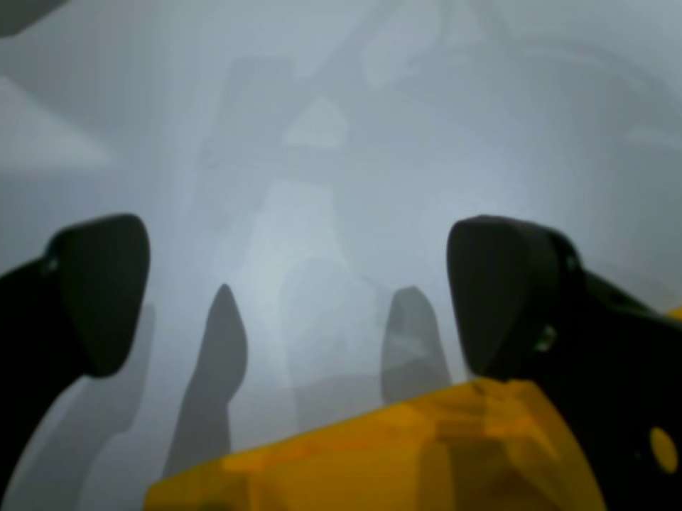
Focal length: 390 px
**Question:** The spot at (272, 409) from the spot at (148, 297), distance?
a: 3 in
b: 11 in
c: 5 in
**Answer:** a: 3 in

**Question:** Given the spot at (148, 297) and the spot at (319, 56), return the one farther from the camera.
a: the spot at (148, 297)
b: the spot at (319, 56)
**Answer:** b: the spot at (319, 56)

**Question:** Checking: how far is the spot at (126, 437) from my camera right now?
a: 5 in
b: 9 in
**Answer:** a: 5 in

**Question:** Is the spot at (272, 409) set back farther from the camera than the spot at (631, 306)?
a: No
b: Yes
**Answer:** b: Yes

**Question:** Camera-to-spot at (300, 250) range?
a: 6 in
b: 3 in
**Answer:** a: 6 in

**Question:** camera to the spot at (610, 279) distance pls
a: 3 in
b: 5 in
**Answer:** b: 5 in

